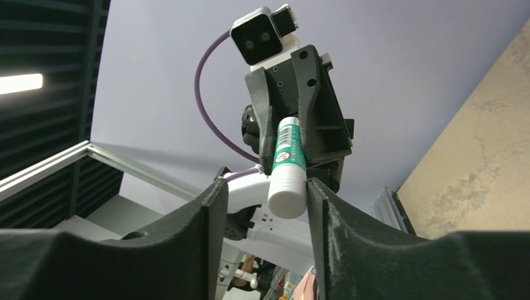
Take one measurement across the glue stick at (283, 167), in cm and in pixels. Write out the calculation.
True size: about 1.8 cm
Opposite edges: (272, 167), (305, 167)
Apparent size = 305 - 272 = 33 px
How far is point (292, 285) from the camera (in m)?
1.37
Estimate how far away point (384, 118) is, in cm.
71.4
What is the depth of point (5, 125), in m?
2.89
